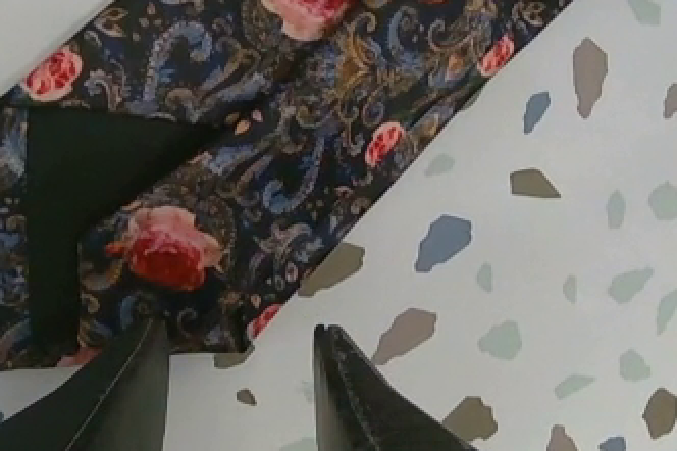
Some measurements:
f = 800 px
### Which side of the fingers is the paisley necktie at (209, 137) on, and how far over? Give it in centimetres.
I'd say 0.7 centimetres to the left.

### How far does the arm still need to advance before the fingertips are even with the paisley necktie at (209, 137)? Give it in centimetres.
Estimated 4.1 centimetres.

